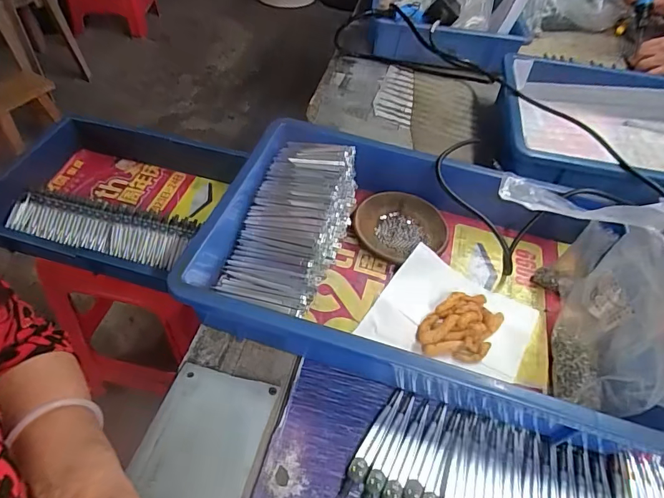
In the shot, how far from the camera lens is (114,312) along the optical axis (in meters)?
1.136

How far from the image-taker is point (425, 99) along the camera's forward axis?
0.748 meters

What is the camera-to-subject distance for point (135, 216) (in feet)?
2.168

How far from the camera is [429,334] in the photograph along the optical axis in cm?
43.6

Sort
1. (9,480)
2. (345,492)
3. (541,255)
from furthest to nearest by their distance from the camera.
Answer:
(541,255) > (345,492) > (9,480)

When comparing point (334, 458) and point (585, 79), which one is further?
point (585, 79)

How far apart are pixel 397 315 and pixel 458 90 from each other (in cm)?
49.8

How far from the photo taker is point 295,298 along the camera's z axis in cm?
43.8

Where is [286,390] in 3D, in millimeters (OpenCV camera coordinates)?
(-42, 131, 395)

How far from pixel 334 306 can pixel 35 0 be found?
168.0cm

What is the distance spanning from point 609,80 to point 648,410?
566 mm

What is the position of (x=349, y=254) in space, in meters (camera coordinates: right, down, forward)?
(0.019, 0.006, 0.504)

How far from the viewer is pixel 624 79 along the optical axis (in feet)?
2.311

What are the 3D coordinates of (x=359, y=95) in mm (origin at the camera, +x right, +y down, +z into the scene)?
(45, -262, 735)

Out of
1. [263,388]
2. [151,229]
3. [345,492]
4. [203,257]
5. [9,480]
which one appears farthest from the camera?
[151,229]

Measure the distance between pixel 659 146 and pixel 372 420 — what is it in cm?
64.8

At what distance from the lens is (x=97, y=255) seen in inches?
23.12

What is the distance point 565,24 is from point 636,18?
0.449 ft

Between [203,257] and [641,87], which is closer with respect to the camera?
[203,257]

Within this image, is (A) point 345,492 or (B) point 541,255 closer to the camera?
(A) point 345,492

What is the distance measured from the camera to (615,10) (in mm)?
963

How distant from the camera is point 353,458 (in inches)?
14.31

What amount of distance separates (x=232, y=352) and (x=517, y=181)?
29.5 cm
